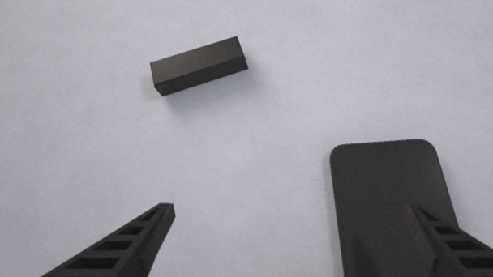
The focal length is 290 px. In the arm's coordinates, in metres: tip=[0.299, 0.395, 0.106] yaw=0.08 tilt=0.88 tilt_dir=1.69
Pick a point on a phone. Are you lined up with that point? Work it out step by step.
Phone: pixel (383, 239)
Going straight down, the gripper lands at: (295, 231)
Offset right in the image ≈ 0.051 m
Offset up in the image ≈ -0.006 m
Image right, in the arm's axes = (cos(yaw), sin(yaw)) = (cos(0.08), sin(0.08)) = (0.997, 0.080)
Image up, in the arm's axes = (-sin(yaw), cos(yaw)) = (-0.080, 0.997)
Move = offset right * image right + offset up * image up = 0.051 * (0.997, 0.080) + (-0.006) * (-0.080, 0.997) = (0.051, -0.002) m
New position = tip + move = (0.299, 0.395) + (0.051, -0.002) = (0.350, 0.393) m
Distance to move = sqrt(0.051^2 + (-0.002)^2) = 0.051 m
Lined up (within 0.02 m)? 0.051 >= 0.02, so no
